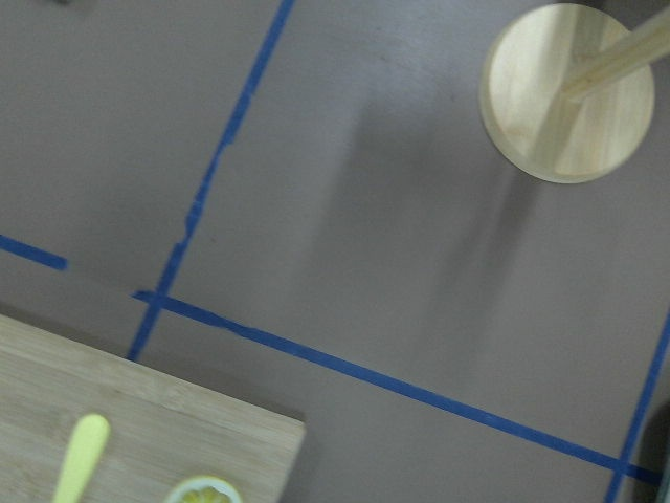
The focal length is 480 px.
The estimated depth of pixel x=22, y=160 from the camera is 357mm.
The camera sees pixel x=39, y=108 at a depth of 360mm.
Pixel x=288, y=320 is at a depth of 371mm.
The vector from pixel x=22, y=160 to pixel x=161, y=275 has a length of 132mm.
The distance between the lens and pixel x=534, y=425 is 388mm.
